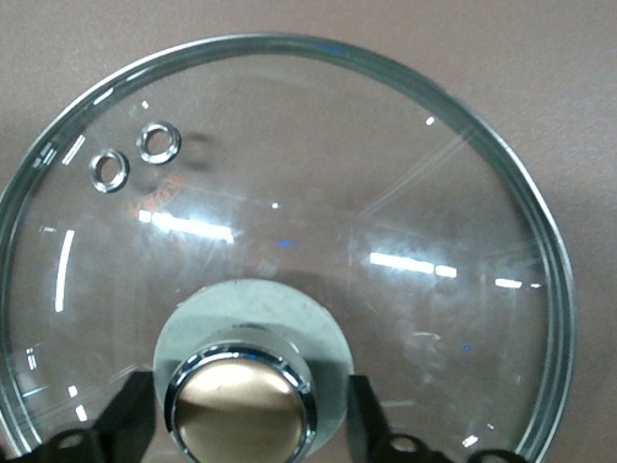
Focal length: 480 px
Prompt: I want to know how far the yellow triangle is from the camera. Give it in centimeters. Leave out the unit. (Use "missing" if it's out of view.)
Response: missing

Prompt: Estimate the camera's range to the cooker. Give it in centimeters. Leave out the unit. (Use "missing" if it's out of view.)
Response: missing

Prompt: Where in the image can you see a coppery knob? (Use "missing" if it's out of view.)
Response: x=239, y=410

